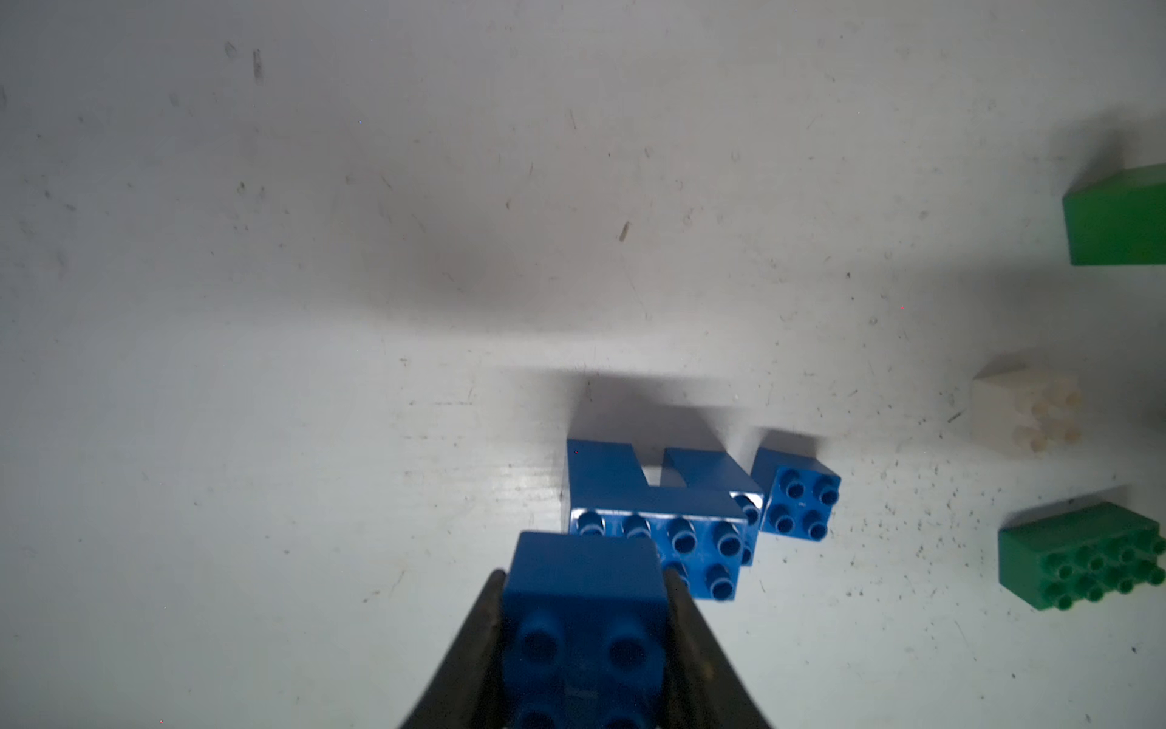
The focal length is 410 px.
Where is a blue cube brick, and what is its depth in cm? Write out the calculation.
Location: (585, 598)
Endpoints: (503, 628), (664, 635)
Apparent size = √((664 - 503)² + (635 - 628)²) = 161 px
True size ≈ 3.0 cm
Distance from the camera = focal length × true size / apparent size = 410 × 3.0 / 161 = 7.6 cm
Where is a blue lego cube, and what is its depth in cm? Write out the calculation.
Location: (694, 525)
Endpoints: (567, 475), (741, 560)
Apparent size = √((741 - 567)² + (560 - 475)²) = 194 px
True size ≈ 6.7 cm
Distance from the camera = focal length × true size / apparent size = 410 × 6.7 / 194 = 14.2 cm
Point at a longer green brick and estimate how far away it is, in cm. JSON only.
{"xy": [1046, 568], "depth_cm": 19.9}
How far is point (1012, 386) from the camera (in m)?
0.185
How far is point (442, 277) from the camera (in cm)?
17.7
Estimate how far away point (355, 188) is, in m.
0.169
